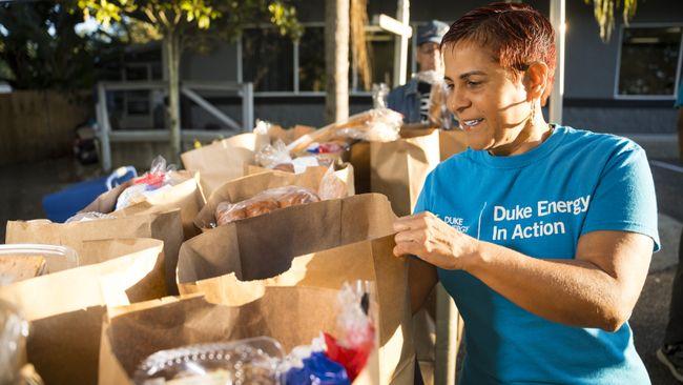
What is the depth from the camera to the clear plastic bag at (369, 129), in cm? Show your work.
Opposite edges: (338, 132), (400, 136)
Physical size across the view ≈ 26.5 cm
Size in pixels = √((400 - 338)² + (136 - 132)²) = 62 px
Focal length ≈ 550 px
Distance = focal length × physical size / size in pixels = 550 × 26.5 / 62 = 235.1 cm
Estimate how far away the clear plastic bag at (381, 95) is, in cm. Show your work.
Opposite edges: (381, 82), (381, 108)
Physical size across the view ≈ 14.0 cm
Size in pixels = 108 - 82 = 26 px
Distance = focal length × physical size / size in pixels = 550 × 14.0 / 26 = 296.2 cm
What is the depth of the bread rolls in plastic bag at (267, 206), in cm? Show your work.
Opposite edges: (215, 215), (313, 191)
Physical size across the view ≈ 29.0 cm
Size in pixels = √((313 - 215)² + (215 - 191)²) = 101 px
Distance = focal length × physical size / size in pixels = 550 × 29.0 / 101 = 157.9 cm
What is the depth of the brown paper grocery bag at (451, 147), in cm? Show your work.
Opposite edges: (442, 130), (442, 161)
Physical size across the view ≈ 13.8 cm
Size in pixels = 161 - 130 = 31 px
Distance = focal length × physical size / size in pixels = 550 × 13.8 / 31 = 244.8 cm
